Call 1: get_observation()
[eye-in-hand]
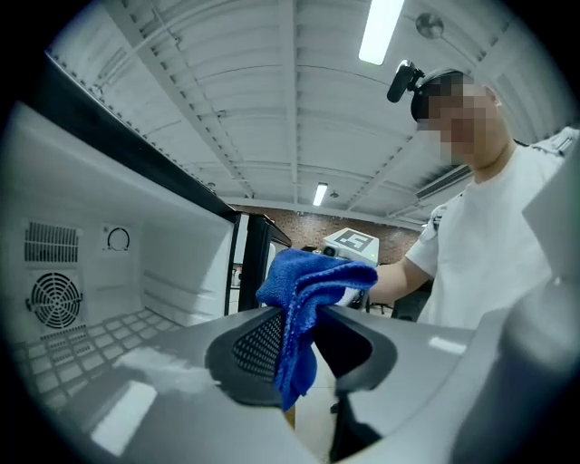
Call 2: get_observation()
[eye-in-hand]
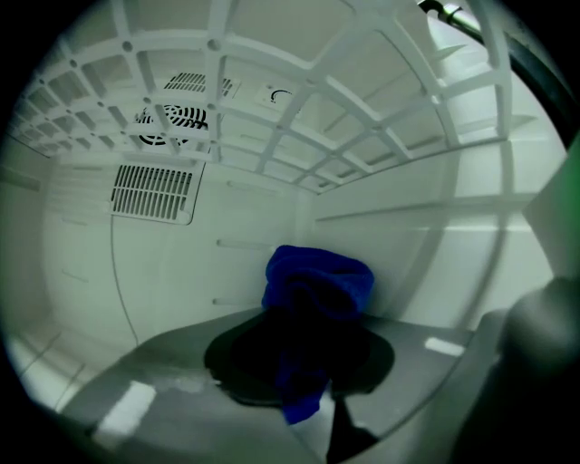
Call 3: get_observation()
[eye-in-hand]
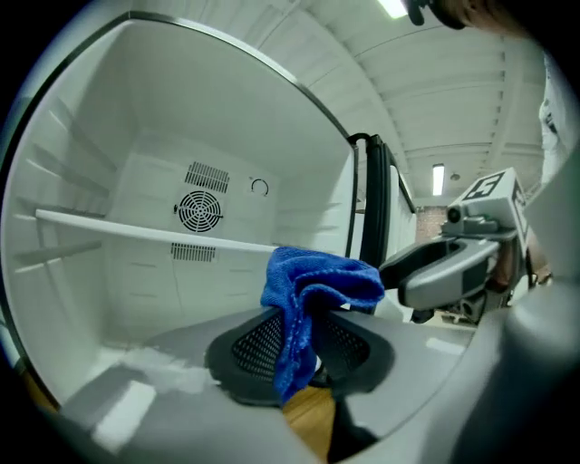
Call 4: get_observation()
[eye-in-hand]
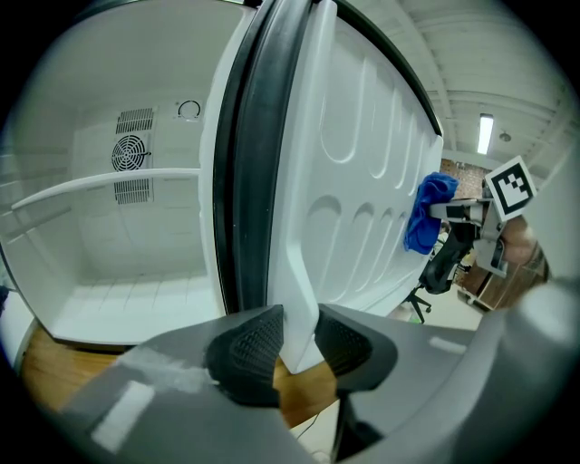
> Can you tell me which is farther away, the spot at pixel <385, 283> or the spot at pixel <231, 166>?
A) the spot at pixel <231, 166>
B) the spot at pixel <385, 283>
B) the spot at pixel <385, 283>
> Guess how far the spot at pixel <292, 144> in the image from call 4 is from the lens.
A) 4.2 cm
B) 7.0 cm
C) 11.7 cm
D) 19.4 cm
B) 7.0 cm
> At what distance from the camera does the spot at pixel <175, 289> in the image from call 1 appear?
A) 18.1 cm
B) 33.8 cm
A) 18.1 cm
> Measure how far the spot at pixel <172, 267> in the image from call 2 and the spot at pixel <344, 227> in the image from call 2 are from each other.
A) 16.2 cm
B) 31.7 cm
A) 16.2 cm
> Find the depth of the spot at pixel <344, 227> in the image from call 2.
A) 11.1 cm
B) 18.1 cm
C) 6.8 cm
A) 11.1 cm
